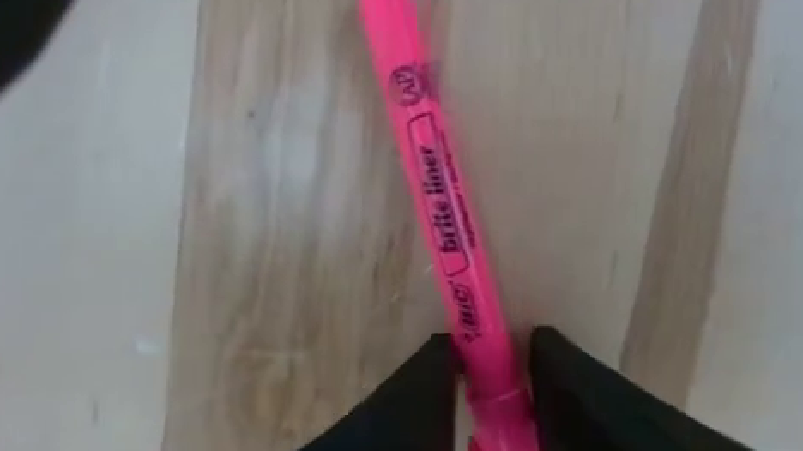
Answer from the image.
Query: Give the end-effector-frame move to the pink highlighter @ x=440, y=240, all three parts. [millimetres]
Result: 11 millimeters to the left; 29 millimeters up; 13 millimeters back
